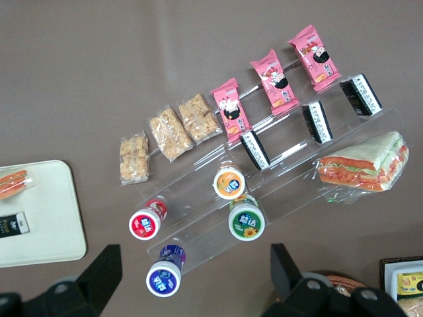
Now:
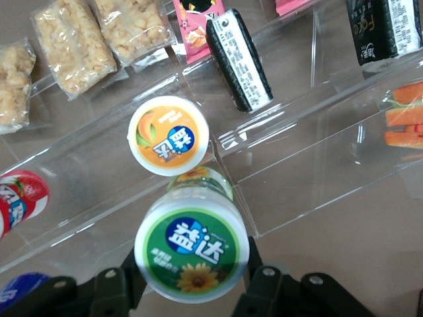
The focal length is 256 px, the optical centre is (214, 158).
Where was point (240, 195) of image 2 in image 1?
[260, 204]
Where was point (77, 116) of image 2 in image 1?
[169, 168]
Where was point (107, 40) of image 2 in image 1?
[187, 132]
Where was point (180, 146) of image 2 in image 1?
[234, 187]
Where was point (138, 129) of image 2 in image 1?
[217, 182]
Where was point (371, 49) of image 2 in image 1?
[313, 137]
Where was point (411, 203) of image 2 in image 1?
[365, 206]
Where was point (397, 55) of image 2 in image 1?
[322, 142]
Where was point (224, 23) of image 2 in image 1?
[247, 136]
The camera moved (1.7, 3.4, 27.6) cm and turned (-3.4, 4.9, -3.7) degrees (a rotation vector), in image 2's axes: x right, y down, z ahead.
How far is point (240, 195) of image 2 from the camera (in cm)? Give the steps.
Match in image 1: (260, 204)
Lens distortion: small
With the camera's turn undone = (260, 204) rotated by (3.4, -4.9, 3.7) degrees = (235, 190)
Shift in x = 235 - 240 = -5 px, too small to triangulate
Depth by eye ≈ 35.9 cm
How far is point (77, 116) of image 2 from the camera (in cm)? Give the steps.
Match in image 1: (169, 168)
Lens distortion: small
With the camera's turn undone = (169, 168) rotated by (3.4, -4.9, 3.7) degrees = (146, 149)
Shift in x = 146 - 77 = 69 px
Pixels from centre = 146 - 214 = -68 px
Depth = (focal length * move right - pixels from centre * move ahead) / shift = (256 * 1.7 - (-68) * 27.6) / 69 = (435.2 - (-1876.8)) / 69 = 2312 / 69 = 33.5 cm
